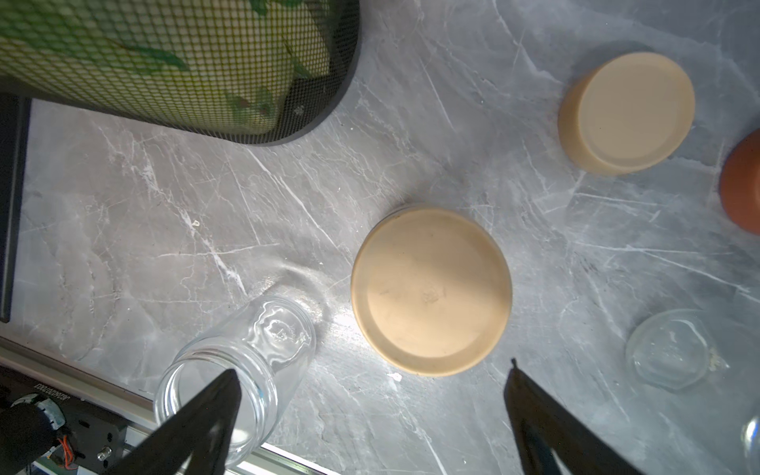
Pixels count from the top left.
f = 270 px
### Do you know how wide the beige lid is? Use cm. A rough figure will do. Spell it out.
eight centimetres

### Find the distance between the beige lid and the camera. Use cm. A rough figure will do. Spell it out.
fourteen centimetres

